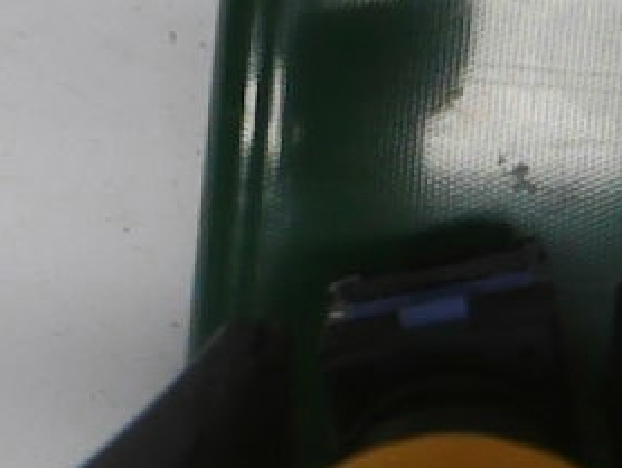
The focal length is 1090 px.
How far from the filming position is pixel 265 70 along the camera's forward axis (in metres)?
0.170

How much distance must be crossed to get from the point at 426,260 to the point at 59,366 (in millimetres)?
107

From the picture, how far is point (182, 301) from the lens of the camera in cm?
24.4

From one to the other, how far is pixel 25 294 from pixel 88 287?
1.3cm

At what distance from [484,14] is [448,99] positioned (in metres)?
0.014

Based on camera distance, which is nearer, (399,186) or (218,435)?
(218,435)

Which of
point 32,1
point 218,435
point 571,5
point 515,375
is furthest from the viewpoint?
point 32,1

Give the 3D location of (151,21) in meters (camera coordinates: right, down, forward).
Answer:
(-0.034, -0.045, 0.236)

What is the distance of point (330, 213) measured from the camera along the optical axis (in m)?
0.171

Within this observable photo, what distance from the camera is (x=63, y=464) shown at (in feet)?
0.821

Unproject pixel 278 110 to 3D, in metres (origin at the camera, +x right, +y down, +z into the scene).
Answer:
(-0.005, -0.019, 0.170)

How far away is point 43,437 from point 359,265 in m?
0.107

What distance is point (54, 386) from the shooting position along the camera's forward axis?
248 millimetres

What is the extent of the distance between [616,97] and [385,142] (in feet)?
0.121

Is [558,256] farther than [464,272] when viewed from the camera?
Yes

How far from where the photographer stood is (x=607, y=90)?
16.7 centimetres

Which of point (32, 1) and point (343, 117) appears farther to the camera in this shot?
point (32, 1)

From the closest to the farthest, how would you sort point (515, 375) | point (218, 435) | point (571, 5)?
1. point (218, 435)
2. point (515, 375)
3. point (571, 5)

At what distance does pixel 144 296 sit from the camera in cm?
24.5

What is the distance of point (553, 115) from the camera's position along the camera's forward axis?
0.168 meters

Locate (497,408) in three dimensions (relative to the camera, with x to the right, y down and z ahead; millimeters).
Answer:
(22, 20, 128)

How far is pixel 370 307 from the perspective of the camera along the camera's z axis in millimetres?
135

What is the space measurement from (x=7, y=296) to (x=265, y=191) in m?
0.096
